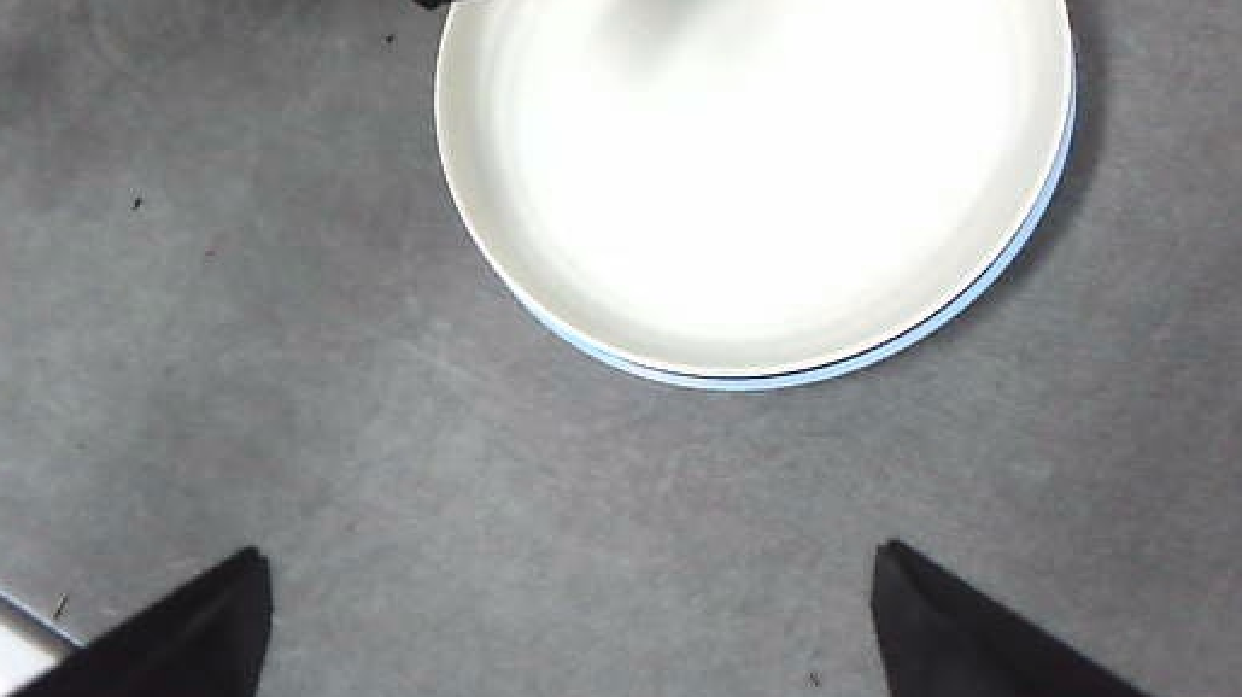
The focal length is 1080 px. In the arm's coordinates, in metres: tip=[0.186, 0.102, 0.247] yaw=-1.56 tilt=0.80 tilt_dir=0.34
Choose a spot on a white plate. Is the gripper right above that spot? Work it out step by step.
White plate: at (741, 160)
Where the gripper would land: (802, 687)
Error right in the image: about -0.007 m
Error up in the image: about 0.172 m
Image right, in the arm's axes = (cos(yaw), sin(yaw)) = (cos(-1.56), sin(-1.56)) = (0.011, -1.000)
Image up, in the arm's axes = (-sin(yaw), cos(yaw)) = (1.000, 0.011)
Move = error right * image right + error up * image up = -0.007 * (0.011, -1.000) + 0.172 * (1.000, 0.011) = (0.172, 0.009) m
Goal = tip + move = (0.186, 0.102) + (0.172, 0.009) = (0.358, 0.111) m
Distance to move = sqrt(0.172^2 + 0.009^2) = 0.172 m
Lined up (within 0.02 m)? 0.172 >= 0.02, so no
